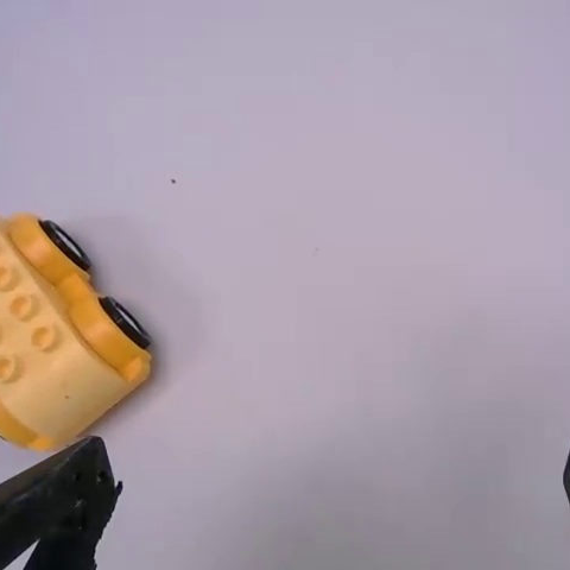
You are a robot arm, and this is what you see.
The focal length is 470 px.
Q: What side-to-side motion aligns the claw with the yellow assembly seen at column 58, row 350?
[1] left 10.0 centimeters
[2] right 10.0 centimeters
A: [1]
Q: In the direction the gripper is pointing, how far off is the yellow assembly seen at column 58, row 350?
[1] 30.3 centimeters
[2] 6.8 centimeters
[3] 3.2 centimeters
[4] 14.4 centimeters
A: [2]
